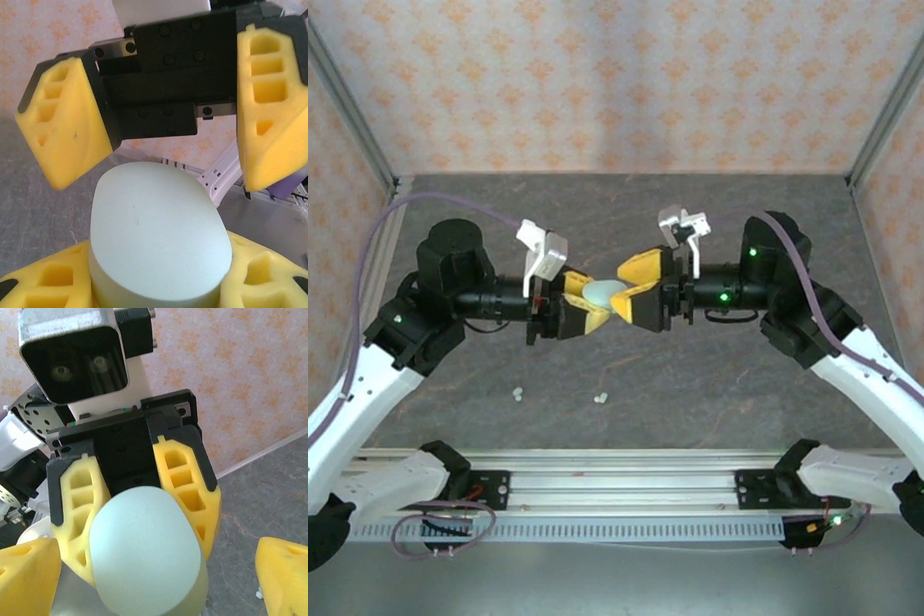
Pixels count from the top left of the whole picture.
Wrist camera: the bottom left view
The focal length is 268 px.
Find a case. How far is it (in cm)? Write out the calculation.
Position in the image: (144, 555)
Edge pixels: (90, 551), (201, 551)
Span in the image = 201 - 90 = 111 px
Actual span ≈ 4.1 cm
Depth = focal length · actual span / span in the image = 268 · 4.1 / 111 = 9.9 cm
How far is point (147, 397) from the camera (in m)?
0.169
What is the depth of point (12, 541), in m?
1.189
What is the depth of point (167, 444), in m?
0.139
